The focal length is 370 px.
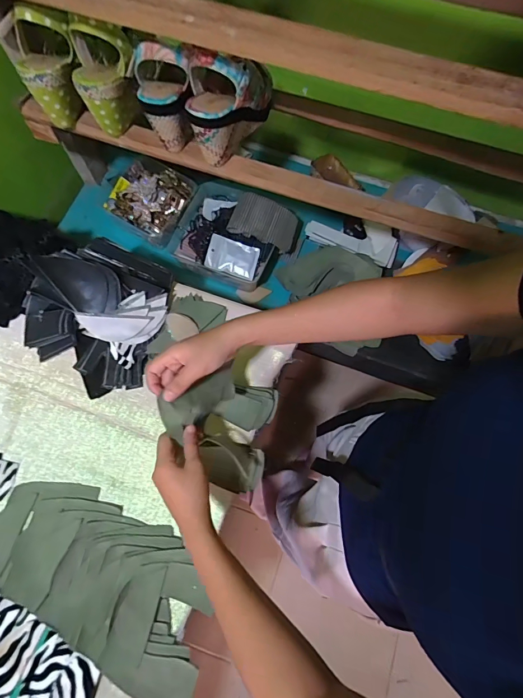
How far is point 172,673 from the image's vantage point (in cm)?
46.8

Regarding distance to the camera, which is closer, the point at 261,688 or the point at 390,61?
the point at 261,688

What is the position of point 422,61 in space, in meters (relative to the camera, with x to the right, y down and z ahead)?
(0.160, -0.285, 0.367)

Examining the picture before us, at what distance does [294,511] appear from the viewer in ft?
2.127

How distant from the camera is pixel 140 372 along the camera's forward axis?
23.16 inches

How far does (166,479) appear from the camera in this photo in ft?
1.377

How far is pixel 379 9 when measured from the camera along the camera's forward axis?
0.578 m

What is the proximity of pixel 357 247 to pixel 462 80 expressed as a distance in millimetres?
408

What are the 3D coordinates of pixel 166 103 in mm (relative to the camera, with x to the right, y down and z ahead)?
(-127, -327, 492)

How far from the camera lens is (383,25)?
59.9 centimetres

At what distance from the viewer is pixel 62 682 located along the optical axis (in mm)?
462

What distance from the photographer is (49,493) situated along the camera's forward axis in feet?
1.756

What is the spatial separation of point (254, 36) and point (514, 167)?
1.547ft

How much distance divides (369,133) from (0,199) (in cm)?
69.7

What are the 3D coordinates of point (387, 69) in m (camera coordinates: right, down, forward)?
(0.128, -0.284, 0.375)

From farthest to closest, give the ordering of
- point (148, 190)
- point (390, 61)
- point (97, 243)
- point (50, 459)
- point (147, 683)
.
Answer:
point (148, 190) > point (97, 243) > point (50, 459) > point (147, 683) > point (390, 61)

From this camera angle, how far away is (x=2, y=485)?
1.763ft

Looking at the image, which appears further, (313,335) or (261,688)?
(313,335)

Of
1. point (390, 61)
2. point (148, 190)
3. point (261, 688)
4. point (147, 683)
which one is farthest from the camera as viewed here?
point (148, 190)

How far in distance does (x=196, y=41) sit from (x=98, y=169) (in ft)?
1.716

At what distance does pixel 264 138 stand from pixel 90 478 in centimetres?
80.4

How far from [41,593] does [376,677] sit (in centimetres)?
88.5

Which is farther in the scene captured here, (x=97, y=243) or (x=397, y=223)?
(x=97, y=243)
